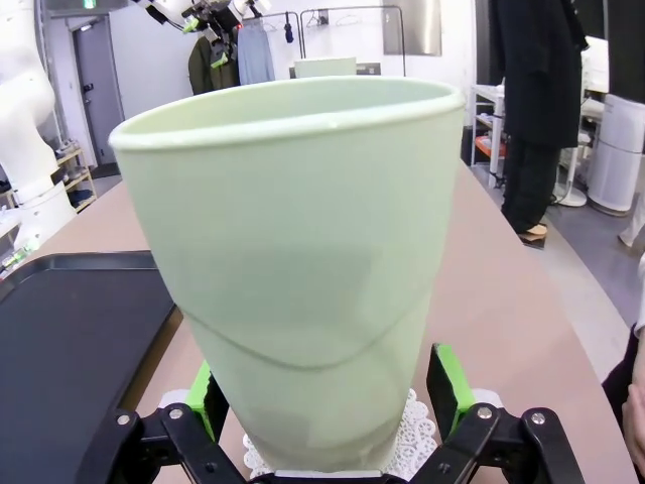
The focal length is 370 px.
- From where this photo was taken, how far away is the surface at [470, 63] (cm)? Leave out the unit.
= 334.7
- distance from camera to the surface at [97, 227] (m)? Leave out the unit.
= 0.426
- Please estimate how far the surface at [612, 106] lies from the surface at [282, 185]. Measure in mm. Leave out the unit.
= 2797
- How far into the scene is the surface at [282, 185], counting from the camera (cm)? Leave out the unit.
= 5.3
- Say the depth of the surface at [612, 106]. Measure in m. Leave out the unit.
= 1.792
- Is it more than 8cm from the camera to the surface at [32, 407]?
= Yep.
